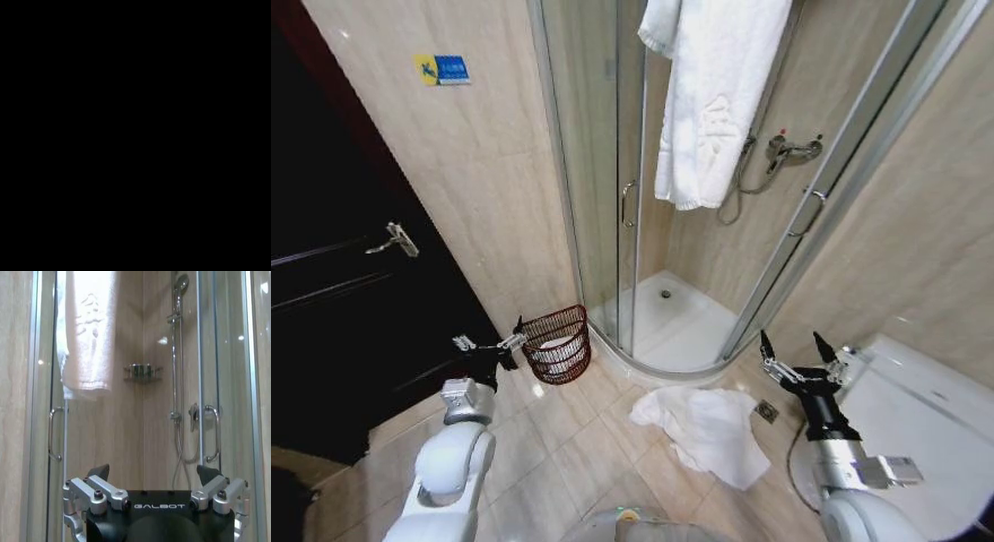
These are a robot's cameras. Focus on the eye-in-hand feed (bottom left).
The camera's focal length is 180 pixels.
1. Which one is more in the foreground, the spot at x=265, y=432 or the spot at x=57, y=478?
The spot at x=57, y=478
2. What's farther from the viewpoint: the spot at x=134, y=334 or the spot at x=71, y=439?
The spot at x=134, y=334
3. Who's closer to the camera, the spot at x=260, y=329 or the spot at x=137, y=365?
The spot at x=260, y=329
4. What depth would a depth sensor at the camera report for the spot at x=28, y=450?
39.7 in
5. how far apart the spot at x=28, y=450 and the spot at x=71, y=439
9.8 in
